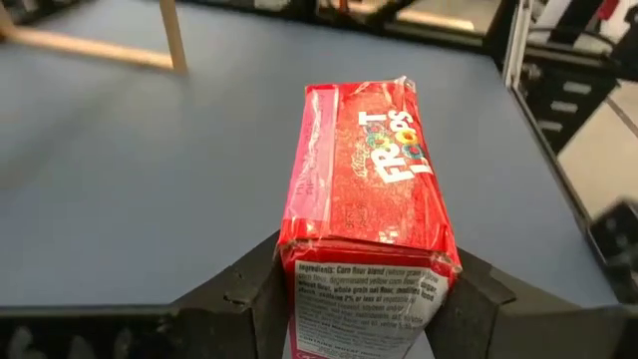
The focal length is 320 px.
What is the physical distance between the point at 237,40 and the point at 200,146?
0.26 metres

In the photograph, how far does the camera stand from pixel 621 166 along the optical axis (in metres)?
1.78

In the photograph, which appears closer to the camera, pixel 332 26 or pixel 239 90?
pixel 239 90

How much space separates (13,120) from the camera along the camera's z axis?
0.32 metres

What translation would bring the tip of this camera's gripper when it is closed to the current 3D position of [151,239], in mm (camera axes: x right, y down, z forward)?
(-141, 25, 137)

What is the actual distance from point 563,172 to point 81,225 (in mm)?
483

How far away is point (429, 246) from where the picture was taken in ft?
0.23

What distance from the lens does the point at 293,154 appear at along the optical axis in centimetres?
33.8

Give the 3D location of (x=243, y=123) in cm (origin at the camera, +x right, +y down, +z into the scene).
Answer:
(-8.8, -6.7, 36.4)

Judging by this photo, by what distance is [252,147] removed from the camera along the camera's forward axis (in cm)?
33.8

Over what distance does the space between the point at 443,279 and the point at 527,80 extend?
2.220ft

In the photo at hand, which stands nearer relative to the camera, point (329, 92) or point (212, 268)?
point (329, 92)

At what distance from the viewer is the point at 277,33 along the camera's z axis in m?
0.54

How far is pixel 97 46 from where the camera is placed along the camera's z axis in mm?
431

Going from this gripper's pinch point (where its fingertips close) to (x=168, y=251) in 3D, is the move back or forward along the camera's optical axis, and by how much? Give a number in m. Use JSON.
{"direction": "forward", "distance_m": 0.132}

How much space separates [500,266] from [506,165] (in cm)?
14.8

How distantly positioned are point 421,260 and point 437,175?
0.29m

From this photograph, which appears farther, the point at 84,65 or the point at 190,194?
the point at 84,65

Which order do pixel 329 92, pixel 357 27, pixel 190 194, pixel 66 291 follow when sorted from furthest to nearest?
1. pixel 357 27
2. pixel 190 194
3. pixel 66 291
4. pixel 329 92

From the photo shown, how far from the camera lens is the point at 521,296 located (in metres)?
0.06

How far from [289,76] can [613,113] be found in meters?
2.73

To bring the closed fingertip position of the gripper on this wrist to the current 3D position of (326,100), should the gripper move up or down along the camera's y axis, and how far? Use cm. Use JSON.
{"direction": "up", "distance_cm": 4.6}

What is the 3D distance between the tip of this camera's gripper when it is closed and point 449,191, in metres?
0.25

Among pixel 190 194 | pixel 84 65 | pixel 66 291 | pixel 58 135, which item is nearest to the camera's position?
pixel 66 291

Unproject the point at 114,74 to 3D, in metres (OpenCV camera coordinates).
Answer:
(-0.261, -0.136, 0.402)

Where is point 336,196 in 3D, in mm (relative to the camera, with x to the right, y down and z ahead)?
(4, 4, 80)

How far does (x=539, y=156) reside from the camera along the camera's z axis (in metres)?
0.39
